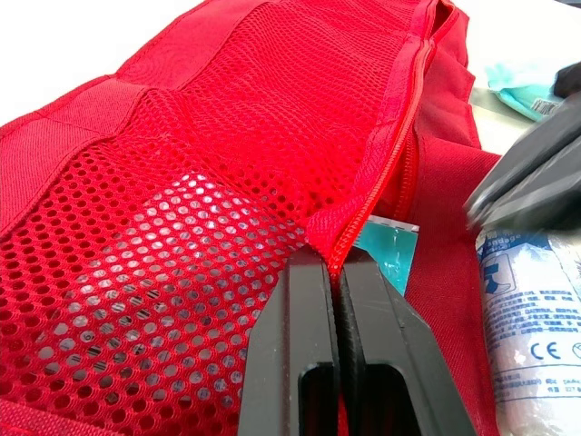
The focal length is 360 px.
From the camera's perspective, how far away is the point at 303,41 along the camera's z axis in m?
0.176

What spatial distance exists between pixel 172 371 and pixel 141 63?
151mm

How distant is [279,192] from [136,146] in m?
0.055

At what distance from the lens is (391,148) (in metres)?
0.109

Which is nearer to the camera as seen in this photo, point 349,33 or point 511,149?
point 511,149

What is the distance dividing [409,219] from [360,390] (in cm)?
8.9

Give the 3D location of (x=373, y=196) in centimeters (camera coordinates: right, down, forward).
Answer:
(2.2, -0.6, 9.4)

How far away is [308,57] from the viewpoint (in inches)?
6.55

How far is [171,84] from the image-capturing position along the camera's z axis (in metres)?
0.158

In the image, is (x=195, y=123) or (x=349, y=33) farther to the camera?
(x=349, y=33)

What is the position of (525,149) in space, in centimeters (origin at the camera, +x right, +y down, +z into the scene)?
(7.9, -2.4, 12.0)

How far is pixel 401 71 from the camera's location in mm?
158

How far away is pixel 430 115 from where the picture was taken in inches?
6.92

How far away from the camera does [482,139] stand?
217mm

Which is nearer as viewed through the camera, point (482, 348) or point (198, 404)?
point (198, 404)

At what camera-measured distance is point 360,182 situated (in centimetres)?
10.6

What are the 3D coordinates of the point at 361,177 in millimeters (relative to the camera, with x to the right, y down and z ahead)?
(21, -13, 108)

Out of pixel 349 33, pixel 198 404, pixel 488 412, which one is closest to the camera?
pixel 198 404

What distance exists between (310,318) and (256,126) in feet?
0.283

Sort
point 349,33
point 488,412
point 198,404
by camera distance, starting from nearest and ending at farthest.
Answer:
point 198,404
point 488,412
point 349,33

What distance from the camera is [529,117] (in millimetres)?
240

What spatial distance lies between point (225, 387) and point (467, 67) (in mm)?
278
